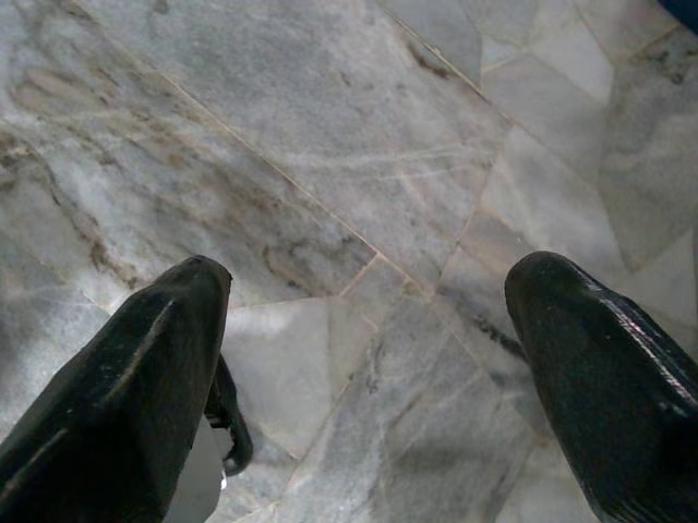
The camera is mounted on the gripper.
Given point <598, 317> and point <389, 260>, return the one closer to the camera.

point <598, 317>

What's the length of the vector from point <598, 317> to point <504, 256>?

0.664 m

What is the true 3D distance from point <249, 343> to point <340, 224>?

0.218 m

